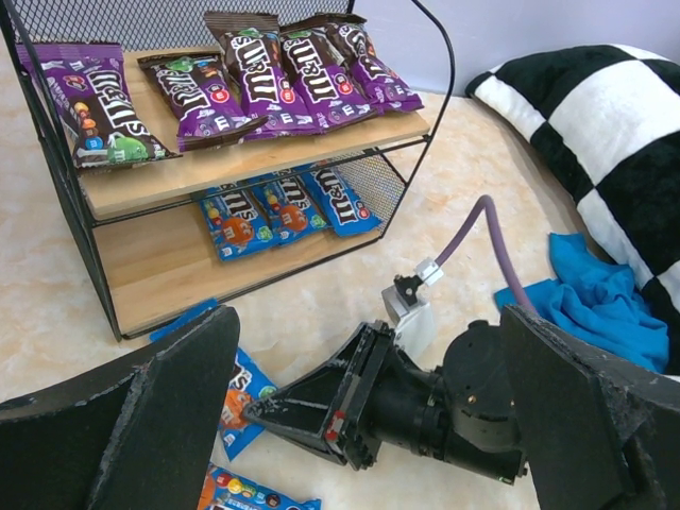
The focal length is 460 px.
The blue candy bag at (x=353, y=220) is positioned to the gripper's left.
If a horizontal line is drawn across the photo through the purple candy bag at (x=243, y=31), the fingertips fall below it.
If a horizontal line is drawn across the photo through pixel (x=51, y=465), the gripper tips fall above it.
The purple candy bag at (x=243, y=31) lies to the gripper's left.
